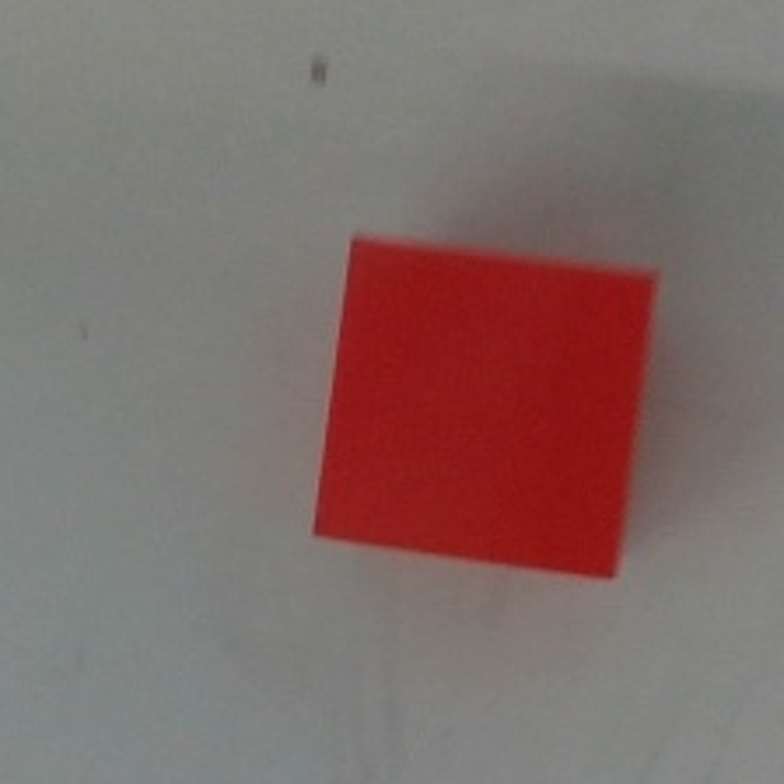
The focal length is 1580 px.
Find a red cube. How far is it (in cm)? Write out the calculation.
Pixel: (488, 404)
Edge pixels: (466, 562), (505, 253)
Span in the image = √((505 − 466)² + (562 − 253)²) = 311 px
Real span ≈ 4.9 cm
Distance from the camera = focal length × real span ÷ span in the image = 1580 × 4.9 ÷ 311 = 24.9 cm
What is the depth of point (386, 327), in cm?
25.1
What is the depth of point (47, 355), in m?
0.307
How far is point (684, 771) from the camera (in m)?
0.297
